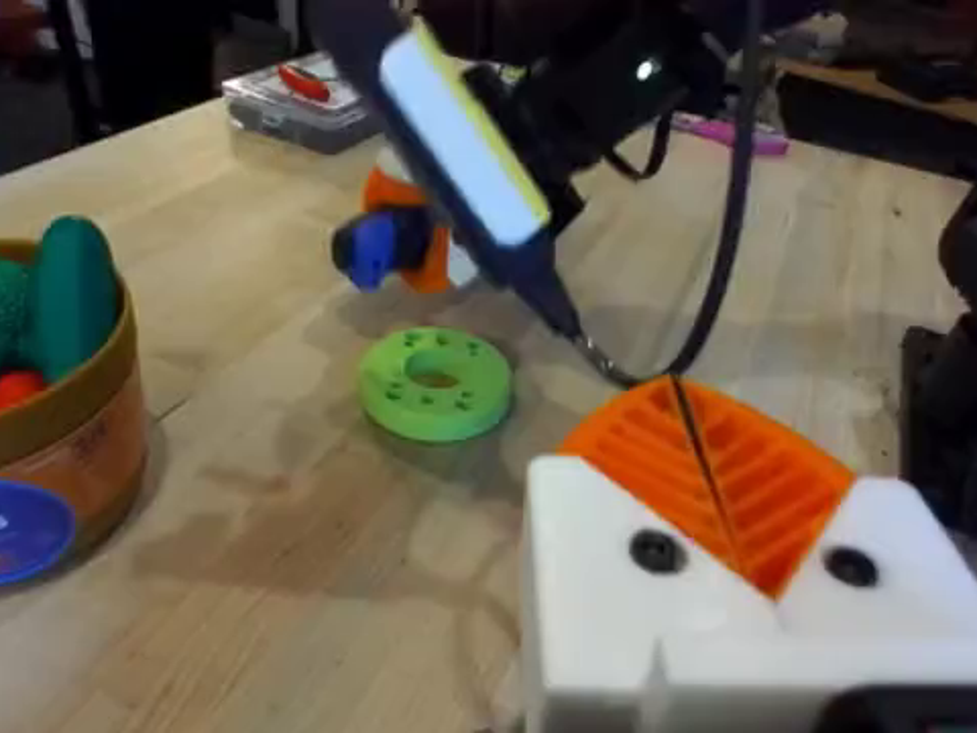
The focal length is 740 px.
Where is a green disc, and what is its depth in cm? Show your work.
Position in the image: (432, 373)
Edges: (359, 384), (509, 384)
Size in the image = 509 - 359 = 150 px
Actual size ≈ 8.6 cm
Distance from the camera = focal length * actual size / size in the image = 740 * 8.6 / 150 = 42.4 cm
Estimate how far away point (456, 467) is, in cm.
40.1
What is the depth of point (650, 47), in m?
0.339
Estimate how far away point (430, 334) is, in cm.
46.0
